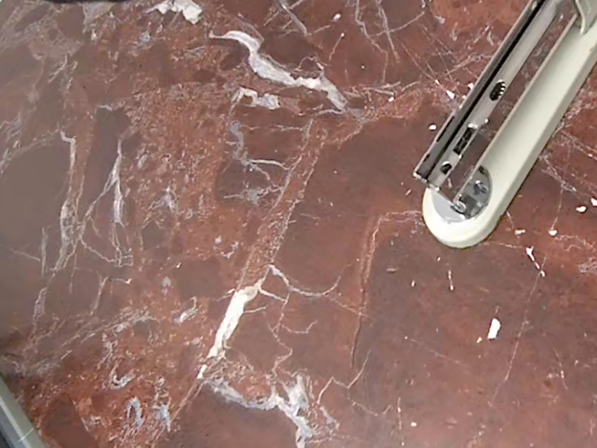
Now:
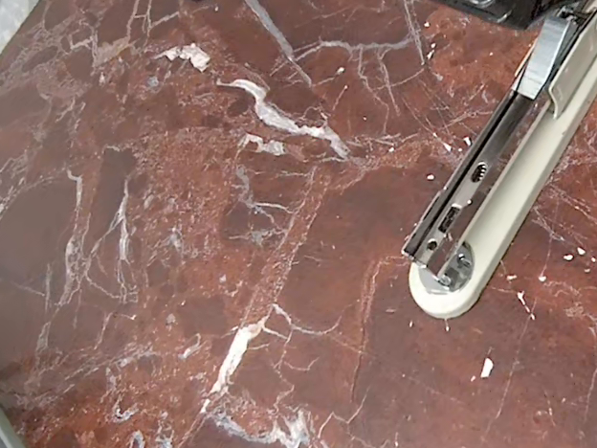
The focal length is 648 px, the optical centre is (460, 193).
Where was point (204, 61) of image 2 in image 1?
[196, 13]
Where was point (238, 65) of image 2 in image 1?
[231, 16]
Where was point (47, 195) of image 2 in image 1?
[41, 158]
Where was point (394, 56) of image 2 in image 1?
[393, 0]
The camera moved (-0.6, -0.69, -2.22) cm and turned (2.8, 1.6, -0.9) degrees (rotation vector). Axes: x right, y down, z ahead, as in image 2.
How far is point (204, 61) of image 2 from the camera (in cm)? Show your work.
In image 1: (196, 13)
Lens distortion: small, but non-square pixels can throw off triangulation
Depth by eye ~ 43.9 cm
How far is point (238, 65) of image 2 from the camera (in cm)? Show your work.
In image 1: (231, 16)
Lens distortion: small, but non-square pixels can throw off triangulation
Depth by eye ~ 42.5 cm
